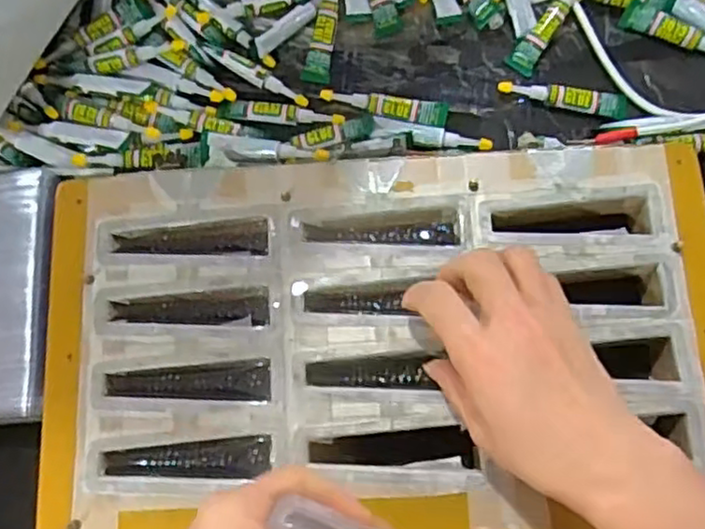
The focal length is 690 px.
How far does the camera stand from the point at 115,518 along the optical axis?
1.209 ft

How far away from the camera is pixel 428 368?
0.382 m

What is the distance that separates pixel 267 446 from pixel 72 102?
266 millimetres

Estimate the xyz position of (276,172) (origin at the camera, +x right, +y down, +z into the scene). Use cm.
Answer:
(-4.6, -5.6, 41.8)

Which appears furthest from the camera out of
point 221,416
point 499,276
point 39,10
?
point 39,10

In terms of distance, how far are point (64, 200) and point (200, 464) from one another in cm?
17.9

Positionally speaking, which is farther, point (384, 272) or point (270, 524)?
point (384, 272)

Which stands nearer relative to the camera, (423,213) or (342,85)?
(423,213)

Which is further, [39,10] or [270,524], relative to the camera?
[39,10]

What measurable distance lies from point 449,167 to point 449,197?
1.9 centimetres

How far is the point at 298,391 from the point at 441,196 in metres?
0.142

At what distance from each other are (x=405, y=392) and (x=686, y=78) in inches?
11.70

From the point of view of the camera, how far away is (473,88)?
1.549ft

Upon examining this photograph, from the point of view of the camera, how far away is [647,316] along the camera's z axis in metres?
0.386

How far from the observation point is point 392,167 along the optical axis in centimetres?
41.6

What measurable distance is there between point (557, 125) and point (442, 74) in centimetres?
8.6

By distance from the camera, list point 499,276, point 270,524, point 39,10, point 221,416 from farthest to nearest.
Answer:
point 39,10 → point 221,416 → point 499,276 → point 270,524

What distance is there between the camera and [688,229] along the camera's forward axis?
400 millimetres

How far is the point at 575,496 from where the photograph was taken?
0.976ft

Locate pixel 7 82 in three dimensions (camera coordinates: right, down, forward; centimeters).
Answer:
(-21.6, -11.4, 43.0)

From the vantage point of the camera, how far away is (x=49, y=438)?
37.6 cm

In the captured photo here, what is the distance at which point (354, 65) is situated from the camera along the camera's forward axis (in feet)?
1.574

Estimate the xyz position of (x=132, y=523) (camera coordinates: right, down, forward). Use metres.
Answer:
(-0.118, 0.139, 0.368)
